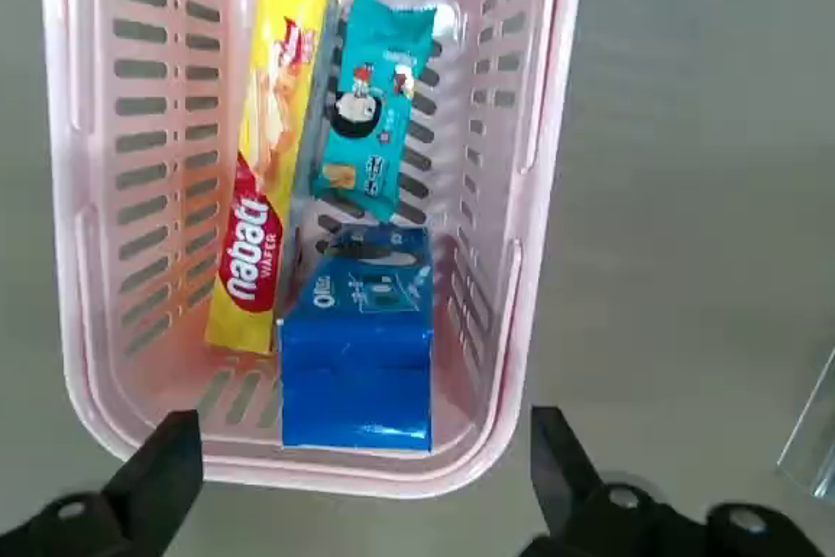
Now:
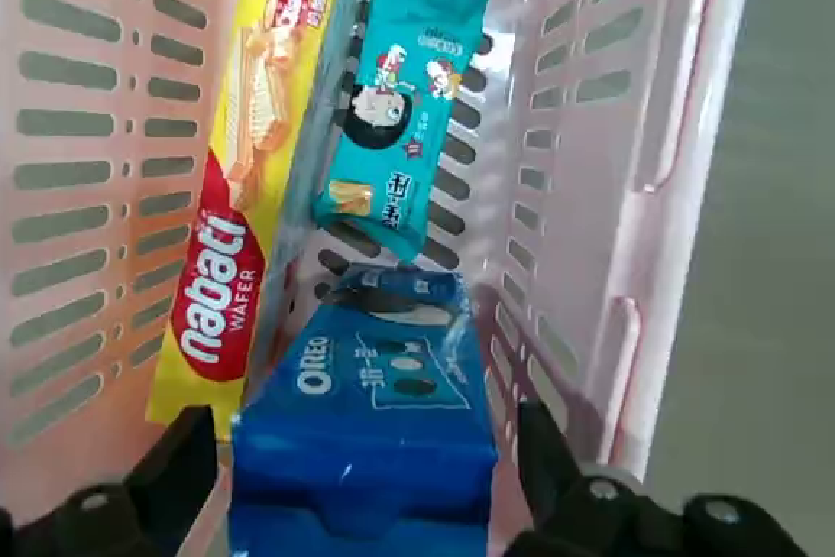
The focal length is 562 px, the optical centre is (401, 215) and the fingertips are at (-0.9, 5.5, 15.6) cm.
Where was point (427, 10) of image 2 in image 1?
[389, 30]
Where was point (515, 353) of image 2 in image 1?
[464, 282]
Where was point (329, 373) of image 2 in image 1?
[332, 296]
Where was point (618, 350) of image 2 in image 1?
[509, 273]
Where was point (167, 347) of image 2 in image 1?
[216, 291]
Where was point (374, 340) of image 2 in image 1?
[360, 276]
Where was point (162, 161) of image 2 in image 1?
[198, 157]
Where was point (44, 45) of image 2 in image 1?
[126, 92]
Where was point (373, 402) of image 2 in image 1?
[360, 310]
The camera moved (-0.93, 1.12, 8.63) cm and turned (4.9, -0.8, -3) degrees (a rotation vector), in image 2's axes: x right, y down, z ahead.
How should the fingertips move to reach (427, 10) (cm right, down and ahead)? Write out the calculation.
In image 1: (389, 30)
Lens distortion: small
With the camera's turn undone = (389, 30) rotated by (-4.9, 0.8, 3) degrees = (405, 82)
Shift in y = 82 - 10 = 72 px
Pixels from centre = 82 - 215 = -133 px
Depth = (focal length * move down - pixels from centre * move ahead) / shift = (562 * 1.12 - (-133) * 8.63) / 72 = (629.44 - (-1147.79)) / 72 = 1777.23 / 72 = 24.7 cm
Right of the camera = (x - centre x) * depth / focal length = (427 - 401) * 24.7 / 562 = 1.1 cm
Down from the camera = (y - centre y) * depth / focal length = (10 - 215) * 24.7 / 562 = -9.0 cm
Offset = (right, down, depth) - fingertips = (1.1, -9.0, 24.7) - (-0.9, 5.5, 15.6) = (2.0, -14.5, 9.1) cm
Between the fingers? no
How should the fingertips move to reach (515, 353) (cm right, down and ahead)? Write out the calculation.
In image 1: (464, 282)
Lens distortion: small
With the camera's turn undone = (464, 282) rotated by (-4.9, 0.8, 3) degrees = (468, 335)
Shift in x = 468 - 515 = -47 px
Pixels from centre = 468 - 401 = 67 px
Depth = (focal length * move right - pixels from centre * move ahead) / shift = (562 * (-0.93) - 67 * 8.63) / (-47) = (-522.66 - 578.21) / (-47) = -1100.87 / (-47) = 23.4 cm
Right of the camera = (x - centre x) * depth / focal length = (515 - 401) * 23.4 / 562 = 4.7 cm
Down from the camera = (y - centre y) * depth / focal length = (353 - 215) * 23.4 / 562 = 5.7 cm
Offset = (right, down, depth) - fingertips = (4.7, 5.7, 23.4) - (-0.9, 5.5, 15.6) = (5.6, 0.2, 7.8) cm
Between the fingers? no
